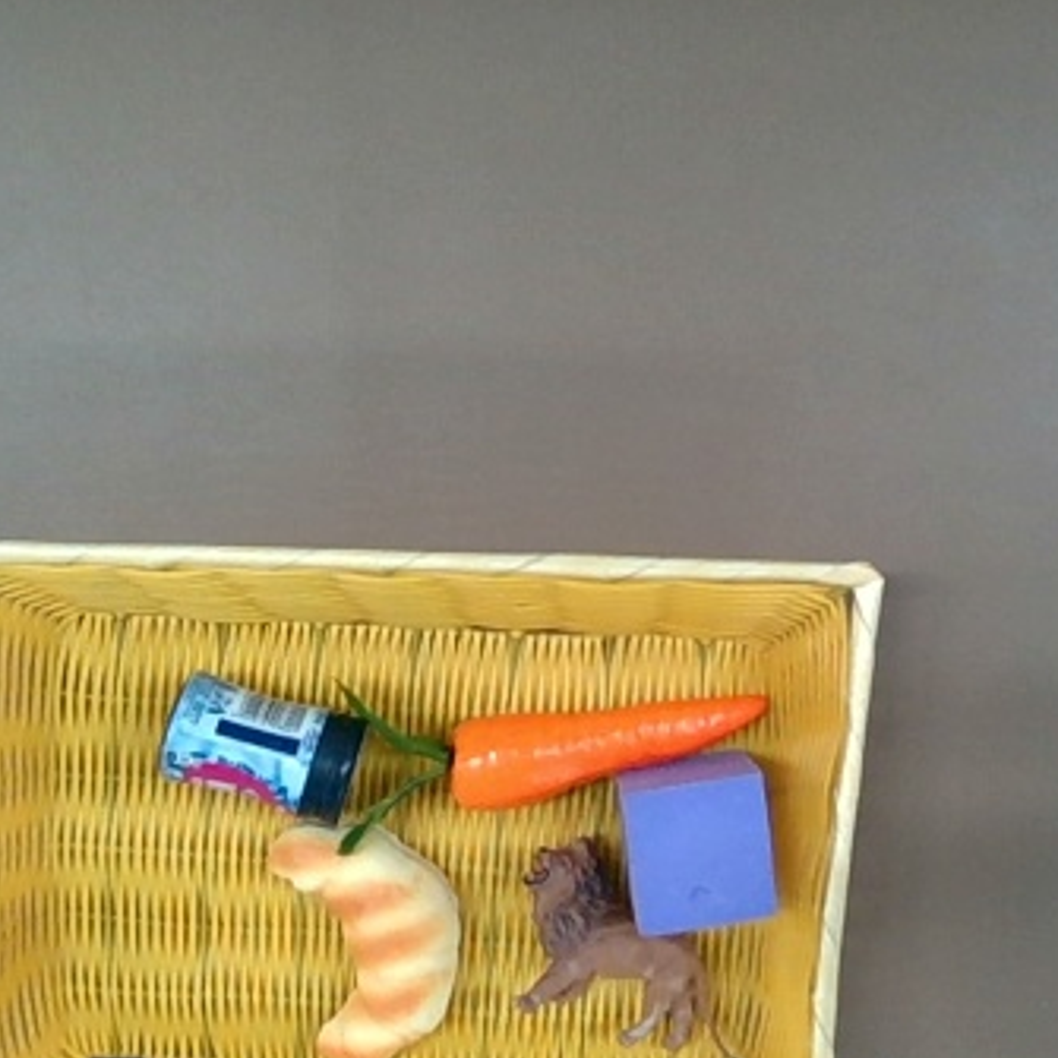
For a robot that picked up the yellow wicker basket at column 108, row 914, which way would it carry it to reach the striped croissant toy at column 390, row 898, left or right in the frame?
right
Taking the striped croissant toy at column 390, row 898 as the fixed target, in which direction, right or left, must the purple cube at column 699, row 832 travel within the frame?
left
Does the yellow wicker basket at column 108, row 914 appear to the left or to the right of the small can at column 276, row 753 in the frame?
left
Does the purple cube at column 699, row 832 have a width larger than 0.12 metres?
No
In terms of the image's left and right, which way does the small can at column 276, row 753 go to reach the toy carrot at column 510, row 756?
right
